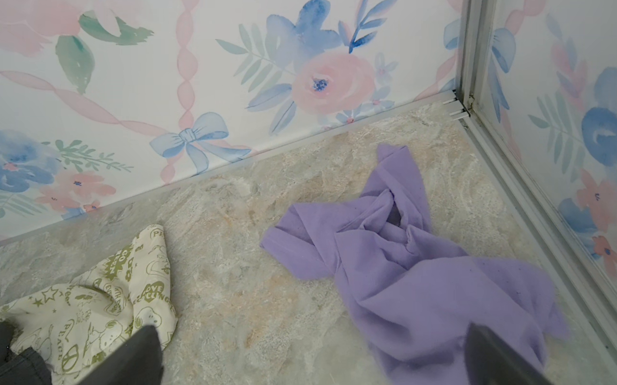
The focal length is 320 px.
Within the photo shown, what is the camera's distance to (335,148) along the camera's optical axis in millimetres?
573

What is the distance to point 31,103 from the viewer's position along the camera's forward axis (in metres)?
0.490

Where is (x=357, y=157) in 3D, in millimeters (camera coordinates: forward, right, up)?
(550, 83, 58)

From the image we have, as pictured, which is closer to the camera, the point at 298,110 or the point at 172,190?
the point at 298,110

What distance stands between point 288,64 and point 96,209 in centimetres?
48.9

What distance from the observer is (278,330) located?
0.445m

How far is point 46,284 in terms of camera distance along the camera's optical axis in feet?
1.961

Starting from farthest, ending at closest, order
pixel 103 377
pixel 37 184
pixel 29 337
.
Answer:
1. pixel 37 184
2. pixel 29 337
3. pixel 103 377

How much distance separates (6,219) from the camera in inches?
26.44

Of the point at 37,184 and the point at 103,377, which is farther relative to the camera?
the point at 37,184

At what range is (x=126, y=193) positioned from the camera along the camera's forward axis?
0.672m

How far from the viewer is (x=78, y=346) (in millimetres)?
459

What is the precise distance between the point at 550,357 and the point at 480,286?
102mm

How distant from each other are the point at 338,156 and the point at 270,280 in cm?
22.1

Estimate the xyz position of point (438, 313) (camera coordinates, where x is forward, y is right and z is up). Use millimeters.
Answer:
(338, 131, -113)

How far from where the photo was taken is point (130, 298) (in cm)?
49.3

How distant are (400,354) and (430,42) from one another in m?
0.434

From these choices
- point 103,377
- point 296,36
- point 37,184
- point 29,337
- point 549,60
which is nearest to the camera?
point 103,377

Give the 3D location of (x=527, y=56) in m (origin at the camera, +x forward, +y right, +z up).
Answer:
(0.412, 0.292, 0.172)

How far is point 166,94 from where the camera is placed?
51.4cm

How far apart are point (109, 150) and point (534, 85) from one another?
68.3 centimetres

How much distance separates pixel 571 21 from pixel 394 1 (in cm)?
22.1

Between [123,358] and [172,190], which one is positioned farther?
[172,190]
